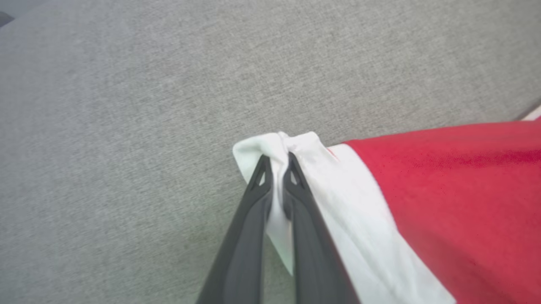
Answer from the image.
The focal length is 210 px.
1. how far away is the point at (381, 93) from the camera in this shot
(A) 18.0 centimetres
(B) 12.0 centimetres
B
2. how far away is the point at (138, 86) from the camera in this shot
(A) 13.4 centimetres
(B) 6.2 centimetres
A
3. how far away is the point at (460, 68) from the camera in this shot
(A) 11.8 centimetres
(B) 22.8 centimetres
A
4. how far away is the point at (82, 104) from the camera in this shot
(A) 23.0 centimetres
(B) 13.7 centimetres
B
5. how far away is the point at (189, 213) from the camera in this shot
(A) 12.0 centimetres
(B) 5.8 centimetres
A
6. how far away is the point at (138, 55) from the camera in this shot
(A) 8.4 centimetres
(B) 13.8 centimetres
B
